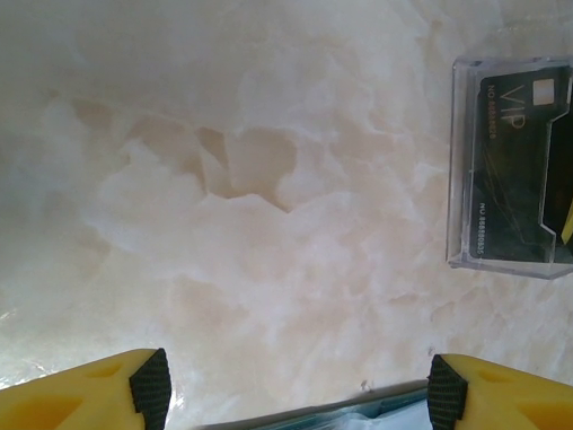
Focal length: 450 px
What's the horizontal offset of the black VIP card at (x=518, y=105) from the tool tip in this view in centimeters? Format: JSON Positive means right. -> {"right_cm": 10.2}
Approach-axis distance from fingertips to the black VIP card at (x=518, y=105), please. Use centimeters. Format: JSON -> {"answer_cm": 13.8}
